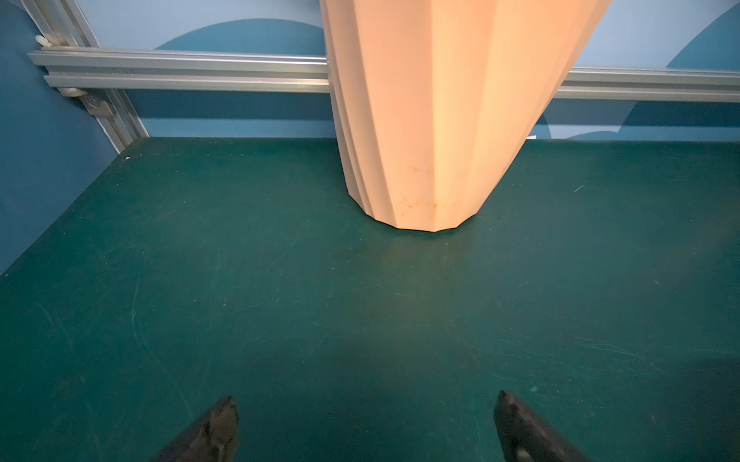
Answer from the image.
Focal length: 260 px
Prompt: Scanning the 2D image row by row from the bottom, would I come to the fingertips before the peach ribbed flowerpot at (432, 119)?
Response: yes

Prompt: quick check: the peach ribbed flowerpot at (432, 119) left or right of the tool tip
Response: right

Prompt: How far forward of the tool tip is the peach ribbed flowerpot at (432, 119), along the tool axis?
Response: 10.9 centimeters

